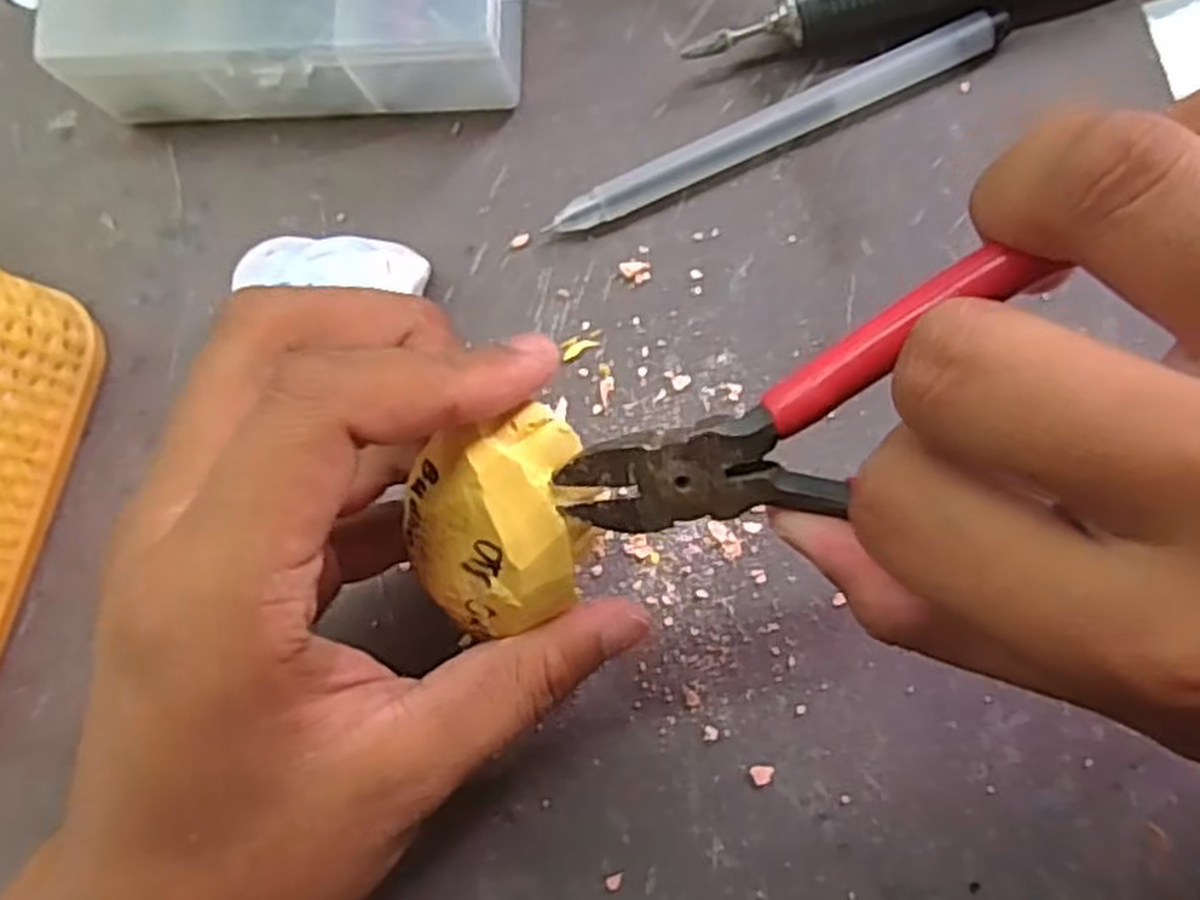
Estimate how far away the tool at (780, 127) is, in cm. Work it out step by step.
Edges: (550, 228), (1005, 21)
True size across the view: about 13.2 cm
Size in pixels = sqrt((1005 - 550)^2 + (228 - 21)^2) = 500 px
Focal length: about 920 px
Distance = focal length * true size / size in pixels = 920 * 13.2 / 500 = 24.3 cm
